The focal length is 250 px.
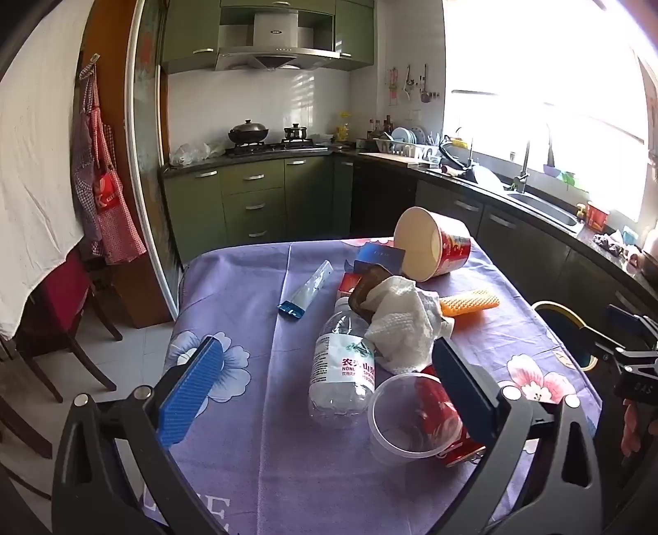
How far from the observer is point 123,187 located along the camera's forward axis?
833 mm

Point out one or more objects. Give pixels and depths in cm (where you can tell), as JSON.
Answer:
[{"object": "blue wrapper", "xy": [306, 290], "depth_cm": 40.1}, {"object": "crumpled white tissue", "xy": [405, 329], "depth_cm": 26.3}, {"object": "clear water bottle", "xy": [344, 366]}, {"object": "purple flowered tablecloth", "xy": [255, 461], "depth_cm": 19.3}, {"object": "clear plastic cup", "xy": [405, 420]}]

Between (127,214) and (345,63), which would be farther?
(345,63)

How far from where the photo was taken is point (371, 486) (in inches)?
6.84

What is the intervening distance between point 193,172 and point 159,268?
2.408 ft

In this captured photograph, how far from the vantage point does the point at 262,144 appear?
1.789 m

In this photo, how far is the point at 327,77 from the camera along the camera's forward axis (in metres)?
1.871

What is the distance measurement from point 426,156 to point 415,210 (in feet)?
4.104

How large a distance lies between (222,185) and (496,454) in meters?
1.834

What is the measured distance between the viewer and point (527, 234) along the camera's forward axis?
0.714m

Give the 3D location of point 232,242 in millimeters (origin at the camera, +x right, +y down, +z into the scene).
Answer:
(-706, -206, 1805)

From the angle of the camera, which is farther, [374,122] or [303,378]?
[374,122]

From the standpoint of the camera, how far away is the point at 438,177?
1.038m

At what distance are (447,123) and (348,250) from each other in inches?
60.56

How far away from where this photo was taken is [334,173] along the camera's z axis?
73.31 inches

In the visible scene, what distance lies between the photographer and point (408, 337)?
26.2 centimetres

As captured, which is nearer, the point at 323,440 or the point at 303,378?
the point at 323,440

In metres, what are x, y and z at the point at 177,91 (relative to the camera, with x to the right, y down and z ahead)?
(-1.212, -1.446, 1.396)
